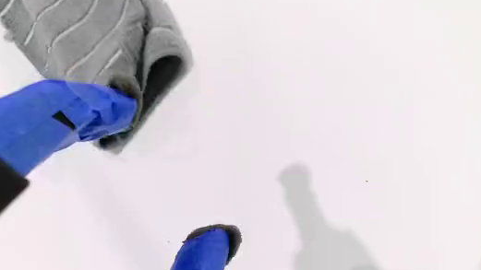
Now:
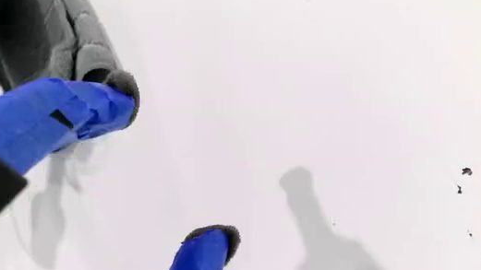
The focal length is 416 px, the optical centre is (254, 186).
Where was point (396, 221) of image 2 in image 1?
[435, 178]
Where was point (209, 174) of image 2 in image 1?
[232, 128]
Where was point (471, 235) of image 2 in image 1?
out of view
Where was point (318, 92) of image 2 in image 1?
[358, 40]
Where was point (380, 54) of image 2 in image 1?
out of view
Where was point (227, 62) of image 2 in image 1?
[256, 7]
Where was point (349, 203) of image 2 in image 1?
[384, 158]
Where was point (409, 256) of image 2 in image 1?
[446, 214]
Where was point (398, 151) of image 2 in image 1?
[442, 104]
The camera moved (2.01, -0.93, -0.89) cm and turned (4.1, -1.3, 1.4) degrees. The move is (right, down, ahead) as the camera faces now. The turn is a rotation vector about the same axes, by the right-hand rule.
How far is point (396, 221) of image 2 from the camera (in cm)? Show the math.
Same point in image 1: (435, 178)
Lens distortion: small
With the camera's turn undone = (435, 178) rotated by (-4.1, 1.3, -1.4) degrees = (447, 203)
Parallax in x = 447 - 396 = 51 px
Pixels from centre = 447 - 254 = 193 px
Depth = (focal length * move right - pixels from centre * move ahead) / parallax = (416 * 2.01 - 193 * (-0.89)) / 51 = (836.16 - (-171.77)) / 51 = 1007.93 / 51 = 19.8 cm
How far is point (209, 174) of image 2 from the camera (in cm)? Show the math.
Same point in image 1: (232, 128)
Lens distortion: small
With the camera's turn undone = (232, 128) rotated by (-4.1, 1.3, -1.4) degrees = (241, 159)
Parallax in x = 241 - 209 = 32 px
Pixels from centre = 241 - 254 = -13 px
Depth = (focal length * move right - pixels from centre * move ahead) / parallax = (416 * 2.01 - (-13) * (-0.89)) / 32 = (836.16 - 11.57) / 32 = 824.59 / 32 = 25.8 cm
